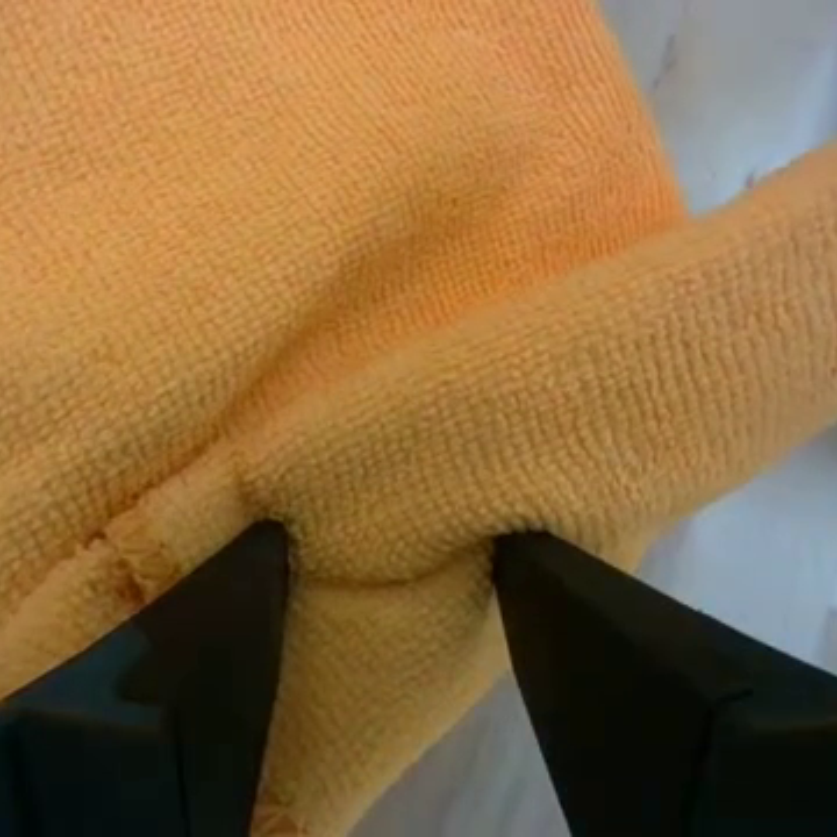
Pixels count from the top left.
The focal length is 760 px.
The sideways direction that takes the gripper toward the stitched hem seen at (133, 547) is left.
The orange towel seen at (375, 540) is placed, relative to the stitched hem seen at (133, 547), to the right in this shot.
